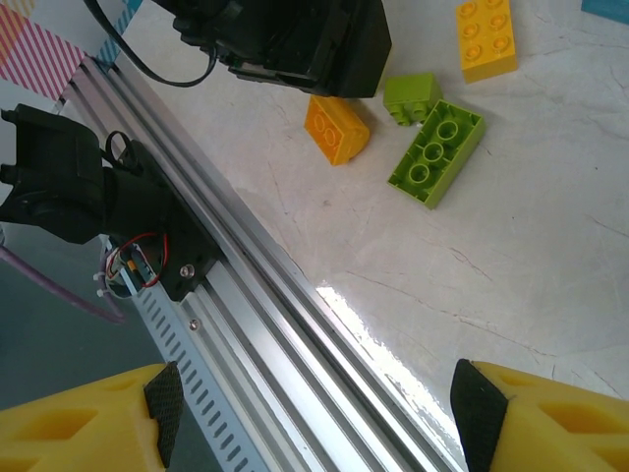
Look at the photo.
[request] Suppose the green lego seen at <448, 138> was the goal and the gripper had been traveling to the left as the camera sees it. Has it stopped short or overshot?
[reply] overshot
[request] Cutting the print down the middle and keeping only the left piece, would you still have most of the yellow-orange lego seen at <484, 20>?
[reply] no
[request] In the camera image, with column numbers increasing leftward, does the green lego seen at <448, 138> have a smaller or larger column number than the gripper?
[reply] smaller
